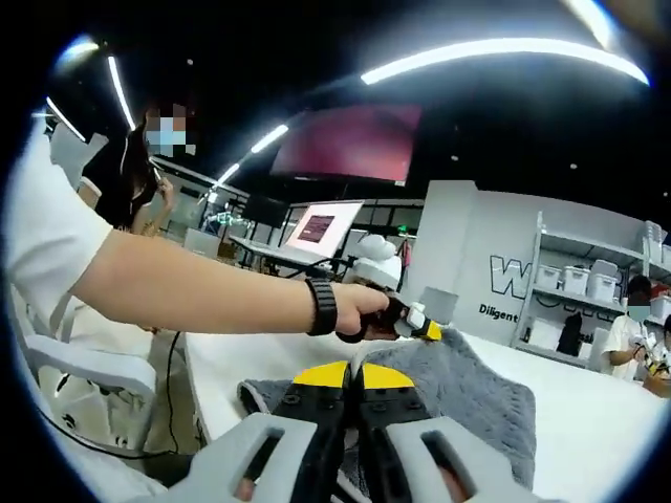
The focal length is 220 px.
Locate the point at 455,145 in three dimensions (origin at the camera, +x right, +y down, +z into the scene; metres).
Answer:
(1.343, -1.449, 2.246)

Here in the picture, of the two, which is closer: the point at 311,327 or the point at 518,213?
the point at 311,327

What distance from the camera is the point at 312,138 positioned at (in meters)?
0.798

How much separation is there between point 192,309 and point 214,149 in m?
5.800

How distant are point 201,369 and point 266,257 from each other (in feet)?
1.283

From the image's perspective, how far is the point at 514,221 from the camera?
7.361 feet

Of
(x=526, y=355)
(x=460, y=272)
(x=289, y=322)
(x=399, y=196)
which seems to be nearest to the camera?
(x=289, y=322)

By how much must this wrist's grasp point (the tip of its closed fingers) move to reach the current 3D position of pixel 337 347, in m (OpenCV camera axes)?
(-0.030, 0.097, 0.244)

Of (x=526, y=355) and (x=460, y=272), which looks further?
(x=460, y=272)

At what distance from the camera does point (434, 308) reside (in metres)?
2.425

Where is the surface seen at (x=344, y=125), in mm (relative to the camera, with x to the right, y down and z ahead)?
(-12, -528, 742)

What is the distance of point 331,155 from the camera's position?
73.6cm

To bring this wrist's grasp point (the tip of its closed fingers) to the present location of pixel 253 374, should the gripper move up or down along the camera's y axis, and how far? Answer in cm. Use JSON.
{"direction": "down", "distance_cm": 6.4}

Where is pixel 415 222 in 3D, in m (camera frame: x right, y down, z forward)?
(1.224, -0.698, 3.814)

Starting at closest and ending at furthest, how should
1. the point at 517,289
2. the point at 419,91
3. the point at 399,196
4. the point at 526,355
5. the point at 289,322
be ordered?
the point at 289,322 < the point at 526,355 < the point at 419,91 < the point at 517,289 < the point at 399,196

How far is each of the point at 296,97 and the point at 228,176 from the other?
355.1cm

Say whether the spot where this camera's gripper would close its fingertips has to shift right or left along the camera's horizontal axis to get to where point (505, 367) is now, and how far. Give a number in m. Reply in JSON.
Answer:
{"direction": "right", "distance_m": 0.435}

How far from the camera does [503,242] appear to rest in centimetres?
229.6

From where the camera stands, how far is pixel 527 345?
56.98 inches

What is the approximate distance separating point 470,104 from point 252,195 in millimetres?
2758

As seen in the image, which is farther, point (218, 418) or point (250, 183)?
point (250, 183)

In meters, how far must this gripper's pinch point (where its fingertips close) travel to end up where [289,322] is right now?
0.089

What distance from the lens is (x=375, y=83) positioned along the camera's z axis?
1.560 metres

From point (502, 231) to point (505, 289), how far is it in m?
0.755

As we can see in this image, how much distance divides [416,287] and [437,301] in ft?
1.278

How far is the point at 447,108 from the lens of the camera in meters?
1.799

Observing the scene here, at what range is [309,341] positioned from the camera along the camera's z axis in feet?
1.174
